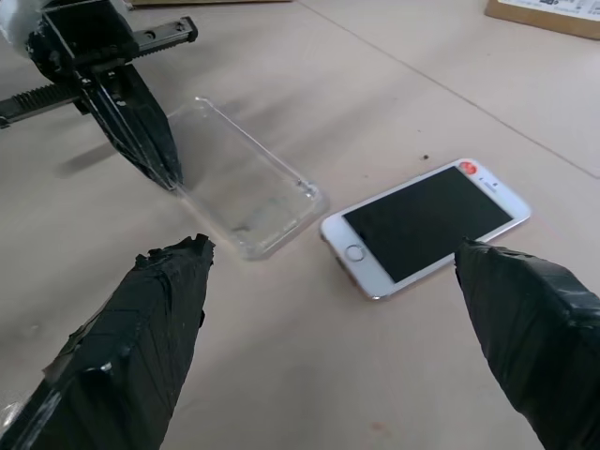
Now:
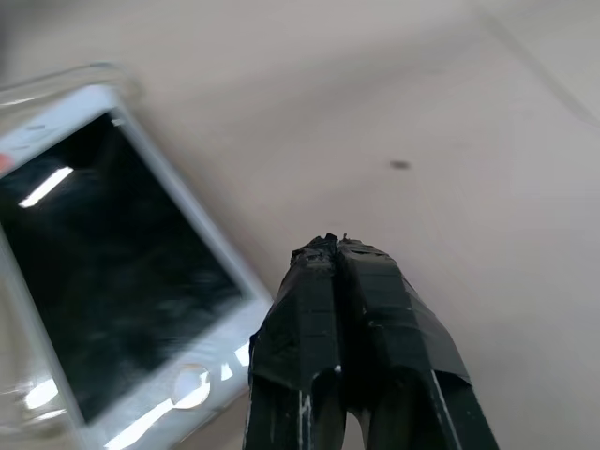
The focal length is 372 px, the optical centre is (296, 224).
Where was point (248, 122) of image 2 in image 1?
[303, 125]
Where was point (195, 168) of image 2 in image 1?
[284, 149]
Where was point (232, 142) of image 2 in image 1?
[298, 135]
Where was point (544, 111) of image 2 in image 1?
[452, 97]
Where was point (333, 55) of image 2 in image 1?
[335, 89]
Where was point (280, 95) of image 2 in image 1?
[314, 111]
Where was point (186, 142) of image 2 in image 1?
[274, 139]
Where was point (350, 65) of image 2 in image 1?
[346, 91]
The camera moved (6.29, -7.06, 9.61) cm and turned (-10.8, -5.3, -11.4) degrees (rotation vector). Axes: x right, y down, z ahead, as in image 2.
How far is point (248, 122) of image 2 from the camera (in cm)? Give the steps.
Same point in image 1: (303, 125)
Lens distortion: small
Corrected for the turn = (303, 125) rotated by (10.8, 5.3, 11.4) degrees = (368, 51)
Disparity in x = 368 - 248 = 120 px
Pixels from centre = 368 - 296 = 72 px
Depth = (focal length × move right - pixels from centre × move ahead) / disparity = (372 × 6.29 - 72 × 9.61) / 120 = (2339.88 - 691.92) / 120 = 1647.96 / 120 = 13.7 cm
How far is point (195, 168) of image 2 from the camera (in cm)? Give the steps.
Same point in image 1: (284, 149)
Lens distortion: small
Corrected for the turn = (284, 149) rotated by (10.8, 5.3, 11.4) degrees = (342, 75)
Disparity in x = 342 - 195 = 147 px
Pixels from centre = 342 - 296 = 46 px
Depth = (focal length × move right - pixels from centre × move ahead) / disparity = (372 × 6.29 - 46 × 9.61) / 147 = (2339.88 - 442.06) / 147 = 1897.82 / 147 = 12.9 cm
